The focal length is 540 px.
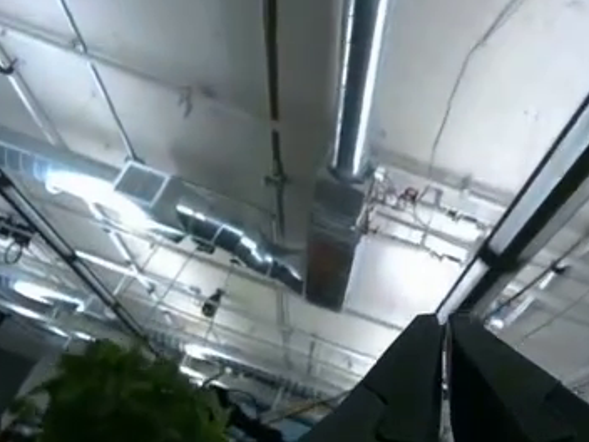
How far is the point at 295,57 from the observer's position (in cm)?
151.5

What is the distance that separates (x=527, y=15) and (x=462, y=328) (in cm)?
115.8

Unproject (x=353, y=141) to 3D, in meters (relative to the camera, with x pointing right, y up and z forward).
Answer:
(0.174, 0.227, 1.558)

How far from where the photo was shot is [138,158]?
235.4 cm

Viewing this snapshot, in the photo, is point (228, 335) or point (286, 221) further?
point (228, 335)

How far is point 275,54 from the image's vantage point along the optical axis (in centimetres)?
153.9

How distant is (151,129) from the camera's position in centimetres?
212.6

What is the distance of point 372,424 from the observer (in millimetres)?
61

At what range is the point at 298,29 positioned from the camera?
1.42m

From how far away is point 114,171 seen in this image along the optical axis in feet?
8.44

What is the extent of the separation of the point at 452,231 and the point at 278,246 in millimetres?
941

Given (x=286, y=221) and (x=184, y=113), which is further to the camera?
(x=286, y=221)

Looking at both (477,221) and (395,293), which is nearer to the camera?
(477,221)

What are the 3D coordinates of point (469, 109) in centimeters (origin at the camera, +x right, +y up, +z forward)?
(44.6, 28.6, 134.0)

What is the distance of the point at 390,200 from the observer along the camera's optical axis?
5.932ft

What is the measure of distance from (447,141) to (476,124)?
11.0cm

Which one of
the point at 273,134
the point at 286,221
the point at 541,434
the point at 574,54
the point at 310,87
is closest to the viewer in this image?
the point at 541,434

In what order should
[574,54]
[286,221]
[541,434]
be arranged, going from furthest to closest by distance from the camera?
[286,221] > [574,54] > [541,434]

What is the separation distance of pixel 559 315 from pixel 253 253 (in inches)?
55.32

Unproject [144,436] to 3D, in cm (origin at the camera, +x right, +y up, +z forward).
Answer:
(-13.5, -19.9, 52.3)

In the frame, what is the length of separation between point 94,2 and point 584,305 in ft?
6.01

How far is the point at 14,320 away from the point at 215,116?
10.829 ft

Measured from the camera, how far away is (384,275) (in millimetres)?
2311
